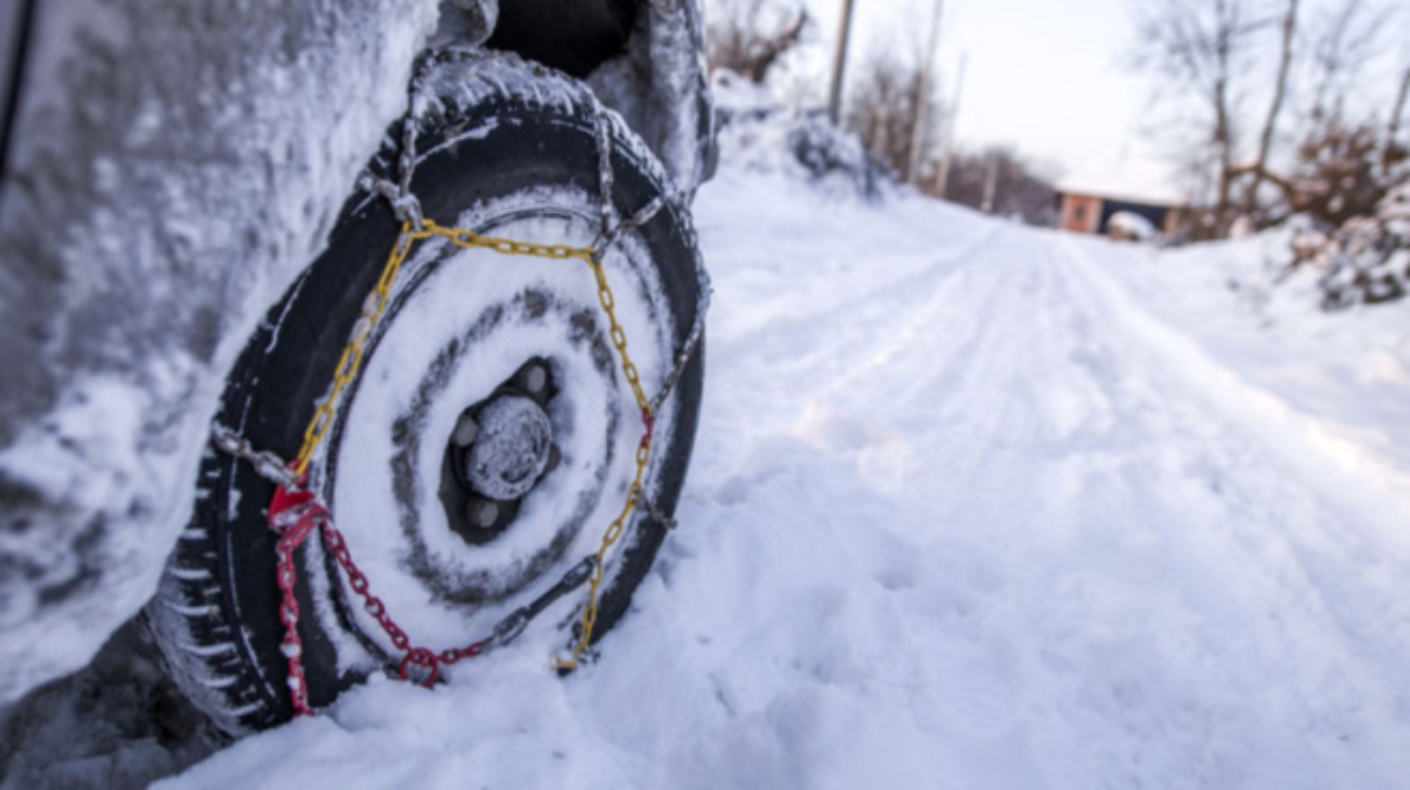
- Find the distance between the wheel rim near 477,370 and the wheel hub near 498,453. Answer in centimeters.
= 7.5
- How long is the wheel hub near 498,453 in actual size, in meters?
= 0.168
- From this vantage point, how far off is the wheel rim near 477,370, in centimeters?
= 79.7
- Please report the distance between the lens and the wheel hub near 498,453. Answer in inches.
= 32.3
